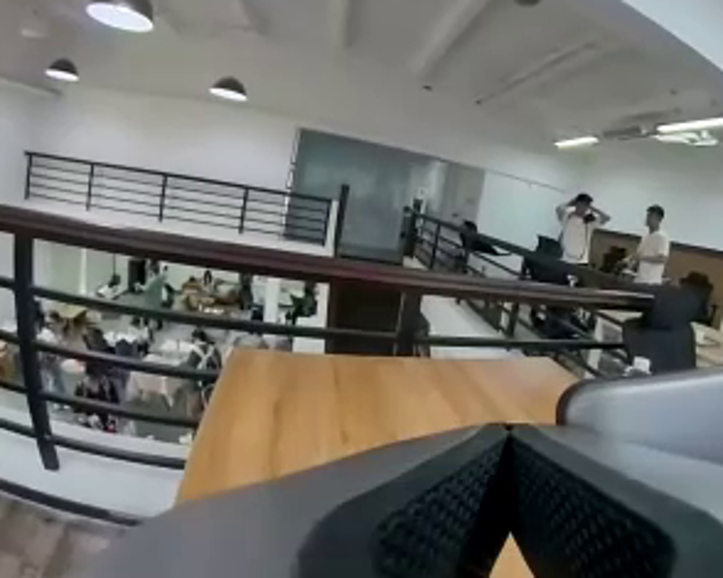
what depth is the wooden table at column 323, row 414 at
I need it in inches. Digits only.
31.3
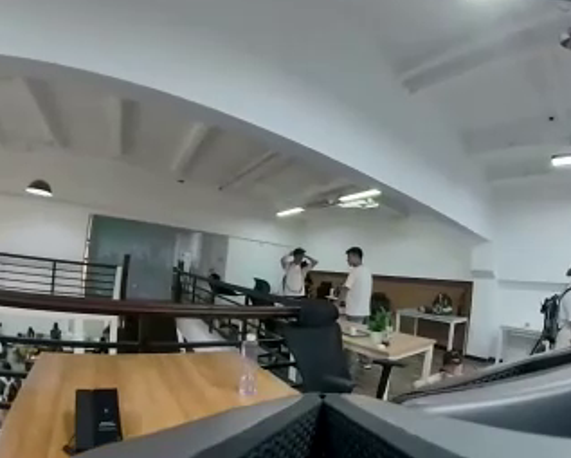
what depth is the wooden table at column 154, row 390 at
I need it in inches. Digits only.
34.0
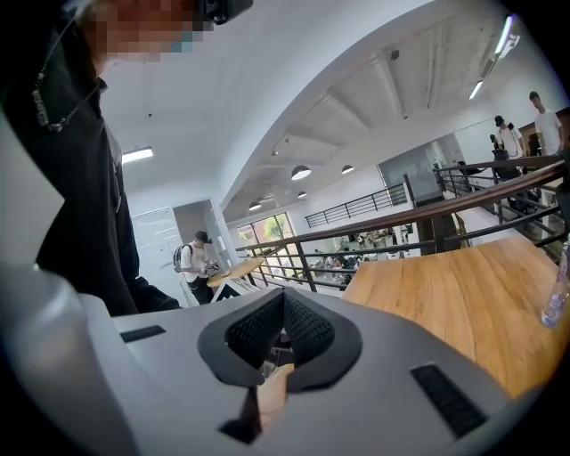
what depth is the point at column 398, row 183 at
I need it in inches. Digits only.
184.8
